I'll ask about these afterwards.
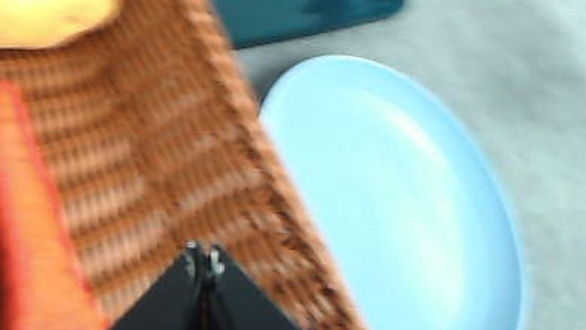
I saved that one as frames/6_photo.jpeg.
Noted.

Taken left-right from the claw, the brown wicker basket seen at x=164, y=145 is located 1.9 cm to the left.
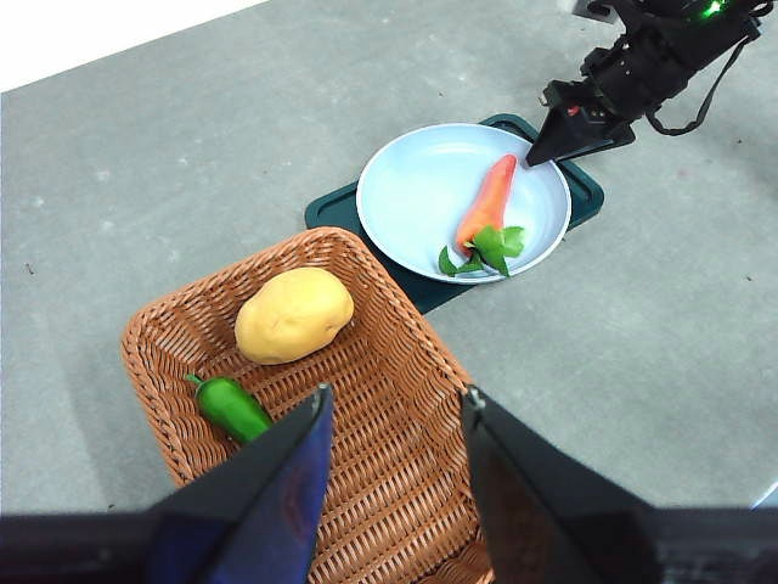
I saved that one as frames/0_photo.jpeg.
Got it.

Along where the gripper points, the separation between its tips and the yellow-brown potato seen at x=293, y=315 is 26.9 cm.
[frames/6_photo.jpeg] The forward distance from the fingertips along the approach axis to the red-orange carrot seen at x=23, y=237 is 11.4 cm.
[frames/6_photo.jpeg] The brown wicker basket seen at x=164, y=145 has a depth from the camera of 31.9 cm.
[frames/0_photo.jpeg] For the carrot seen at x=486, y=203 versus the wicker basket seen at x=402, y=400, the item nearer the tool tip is the wicker basket.
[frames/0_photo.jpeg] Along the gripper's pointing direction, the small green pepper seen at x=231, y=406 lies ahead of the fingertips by 23.6 cm.
